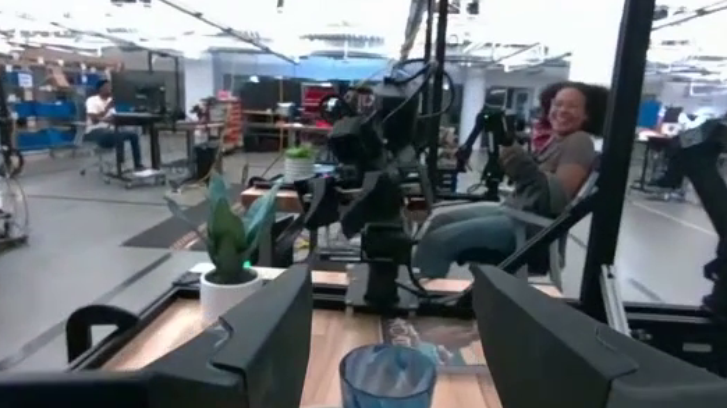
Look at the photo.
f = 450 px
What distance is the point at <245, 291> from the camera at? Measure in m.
The point at <245, 291> sits about 0.699 metres away.
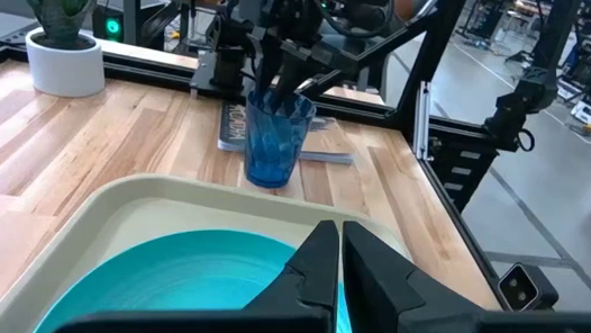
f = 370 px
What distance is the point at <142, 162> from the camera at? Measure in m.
The point at <142, 162> sits about 0.483 metres away.
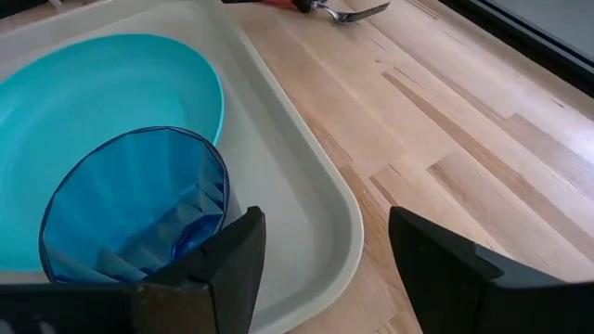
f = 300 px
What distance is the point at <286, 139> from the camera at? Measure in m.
The point at <286, 139> sits about 0.286 metres away.
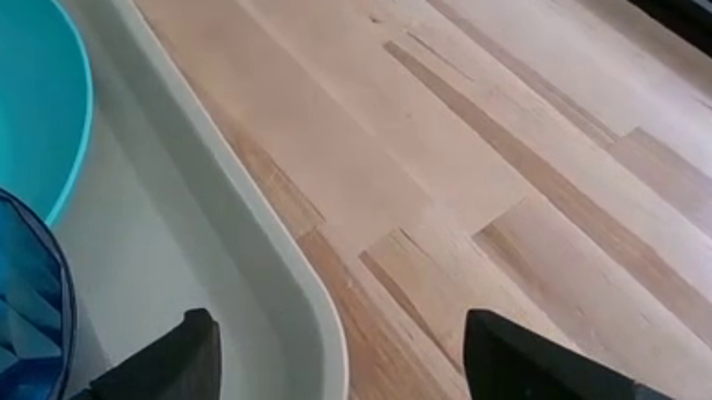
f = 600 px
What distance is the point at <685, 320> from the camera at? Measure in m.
The point at <685, 320> sits about 0.262 metres away.
